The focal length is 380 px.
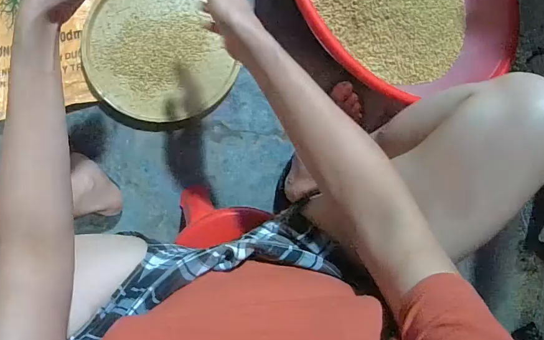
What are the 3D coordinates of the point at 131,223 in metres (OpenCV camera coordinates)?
(-0.242, 0.093, 0.627)

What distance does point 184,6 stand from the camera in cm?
59.5

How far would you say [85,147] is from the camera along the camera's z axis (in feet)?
1.96

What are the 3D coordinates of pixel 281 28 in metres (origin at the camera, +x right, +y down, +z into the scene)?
(0.024, -0.240, 0.626)

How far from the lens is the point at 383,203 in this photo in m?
0.32

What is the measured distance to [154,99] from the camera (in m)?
0.60

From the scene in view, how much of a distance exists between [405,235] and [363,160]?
0.249 ft

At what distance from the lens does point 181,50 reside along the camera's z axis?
0.60 m

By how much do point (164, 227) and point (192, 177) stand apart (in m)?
0.10

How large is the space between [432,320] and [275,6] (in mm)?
559

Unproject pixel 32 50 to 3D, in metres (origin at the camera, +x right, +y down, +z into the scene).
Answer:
(-0.188, -0.100, 0.253)

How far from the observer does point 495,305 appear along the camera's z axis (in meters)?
0.81

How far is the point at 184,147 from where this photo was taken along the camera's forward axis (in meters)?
0.63

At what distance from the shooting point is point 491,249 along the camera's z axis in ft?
2.58

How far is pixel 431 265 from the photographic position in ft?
0.87
